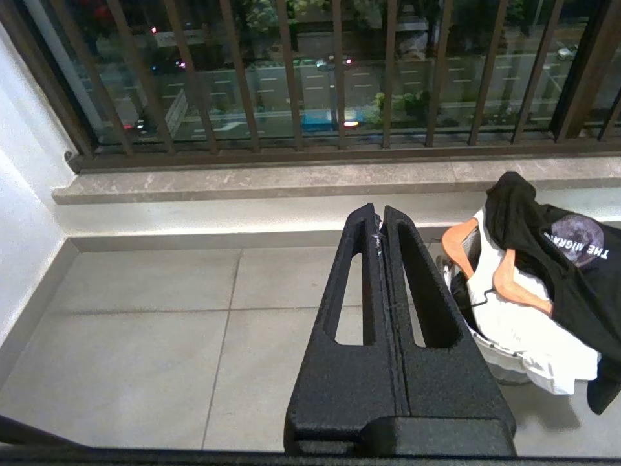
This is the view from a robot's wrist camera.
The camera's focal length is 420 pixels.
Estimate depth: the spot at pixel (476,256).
Approximately 93.5 cm.
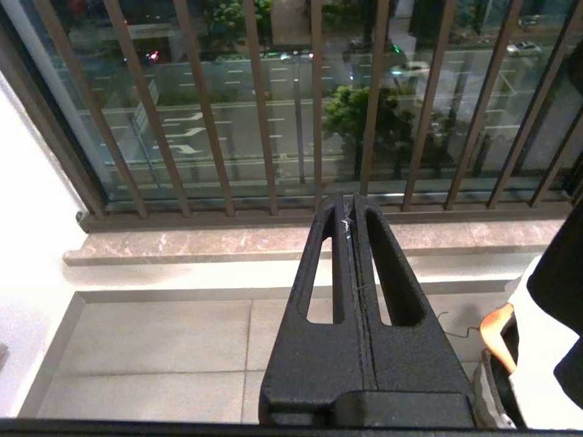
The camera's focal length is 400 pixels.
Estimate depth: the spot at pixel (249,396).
Approximately 110.8 cm.
